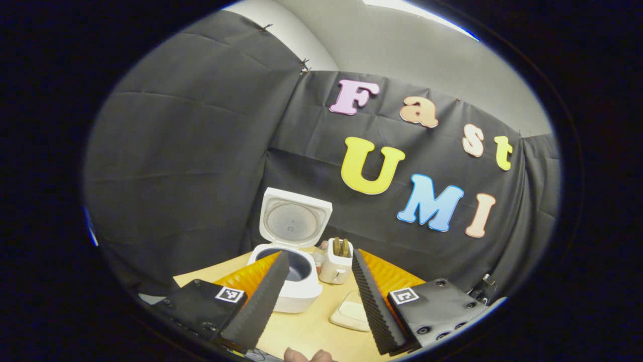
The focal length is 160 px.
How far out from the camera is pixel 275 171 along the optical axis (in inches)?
42.95

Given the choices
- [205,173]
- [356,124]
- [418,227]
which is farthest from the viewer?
[356,124]

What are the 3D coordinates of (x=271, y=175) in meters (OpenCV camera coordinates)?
(-0.363, -0.076, 1.103)

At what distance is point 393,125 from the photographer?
84.1cm

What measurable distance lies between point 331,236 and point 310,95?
116.1cm

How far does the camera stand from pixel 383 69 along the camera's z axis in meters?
1.915

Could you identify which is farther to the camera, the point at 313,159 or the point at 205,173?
the point at 313,159

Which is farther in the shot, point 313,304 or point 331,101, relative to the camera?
point 331,101

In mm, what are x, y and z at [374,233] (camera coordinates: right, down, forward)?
(325, 337, 906)

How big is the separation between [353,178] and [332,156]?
20.1cm

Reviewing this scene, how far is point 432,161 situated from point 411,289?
3.056 feet

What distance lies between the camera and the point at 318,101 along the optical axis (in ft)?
3.345

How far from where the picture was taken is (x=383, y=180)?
858 millimetres

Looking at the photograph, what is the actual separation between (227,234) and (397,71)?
3.302m

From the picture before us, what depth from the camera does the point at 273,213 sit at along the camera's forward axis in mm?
574

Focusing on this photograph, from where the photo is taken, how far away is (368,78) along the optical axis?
0.901 m

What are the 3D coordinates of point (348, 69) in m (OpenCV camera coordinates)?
(0.498, -2.417, 2.210)

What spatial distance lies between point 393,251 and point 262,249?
0.775m

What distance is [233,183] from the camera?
902 millimetres

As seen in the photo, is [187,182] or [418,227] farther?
[418,227]

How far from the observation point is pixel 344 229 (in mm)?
970

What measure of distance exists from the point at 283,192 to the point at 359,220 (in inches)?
22.57

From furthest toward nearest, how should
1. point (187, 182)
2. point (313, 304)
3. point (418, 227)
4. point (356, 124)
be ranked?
point (356, 124) → point (418, 227) → point (187, 182) → point (313, 304)
